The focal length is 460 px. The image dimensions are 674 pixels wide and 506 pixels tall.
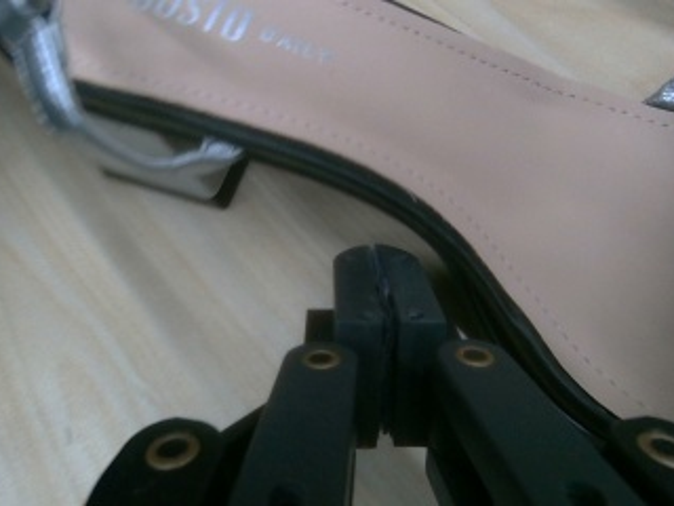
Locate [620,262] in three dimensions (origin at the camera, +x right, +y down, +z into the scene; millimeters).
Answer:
(61, 2, 99)

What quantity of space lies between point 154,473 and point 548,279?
0.273 ft

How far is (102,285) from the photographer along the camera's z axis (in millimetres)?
130

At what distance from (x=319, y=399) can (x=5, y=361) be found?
0.111 m

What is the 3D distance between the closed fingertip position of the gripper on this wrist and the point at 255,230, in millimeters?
38

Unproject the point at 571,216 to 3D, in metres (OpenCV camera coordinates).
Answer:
(0.053, -0.008, 0.104)

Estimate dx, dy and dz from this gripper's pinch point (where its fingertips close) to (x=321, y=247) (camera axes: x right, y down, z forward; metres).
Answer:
(-0.011, -0.008, 0.015)

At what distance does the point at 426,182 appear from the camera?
107 millimetres

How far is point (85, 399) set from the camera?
119 mm

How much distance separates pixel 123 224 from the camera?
0.449ft

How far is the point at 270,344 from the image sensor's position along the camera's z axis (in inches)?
4.66

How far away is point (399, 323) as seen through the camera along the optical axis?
0.243 ft

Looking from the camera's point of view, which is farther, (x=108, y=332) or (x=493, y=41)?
(x=493, y=41)

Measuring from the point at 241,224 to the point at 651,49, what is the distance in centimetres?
13.4

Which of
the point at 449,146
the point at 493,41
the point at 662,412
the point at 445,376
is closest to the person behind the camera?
the point at 445,376

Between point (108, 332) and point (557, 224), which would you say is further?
point (108, 332)

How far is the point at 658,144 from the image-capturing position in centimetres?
11.0

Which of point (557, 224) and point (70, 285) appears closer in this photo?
point (557, 224)

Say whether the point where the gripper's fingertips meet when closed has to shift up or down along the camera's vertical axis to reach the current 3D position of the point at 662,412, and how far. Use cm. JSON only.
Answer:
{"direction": "down", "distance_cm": 2.4}

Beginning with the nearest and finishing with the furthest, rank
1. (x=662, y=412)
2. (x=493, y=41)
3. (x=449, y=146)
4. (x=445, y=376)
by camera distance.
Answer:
(x=445, y=376)
(x=662, y=412)
(x=449, y=146)
(x=493, y=41)

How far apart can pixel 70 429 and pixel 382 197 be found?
99 millimetres

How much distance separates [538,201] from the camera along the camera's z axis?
0.349ft

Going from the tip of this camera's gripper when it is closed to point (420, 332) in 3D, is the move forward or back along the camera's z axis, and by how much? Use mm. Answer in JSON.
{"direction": "back", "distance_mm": 39}

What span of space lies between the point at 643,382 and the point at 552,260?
2.9cm

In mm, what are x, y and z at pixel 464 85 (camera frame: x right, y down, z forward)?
(33, -44, 120)

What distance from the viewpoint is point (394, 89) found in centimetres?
12.0

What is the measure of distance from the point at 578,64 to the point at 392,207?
0.088 m
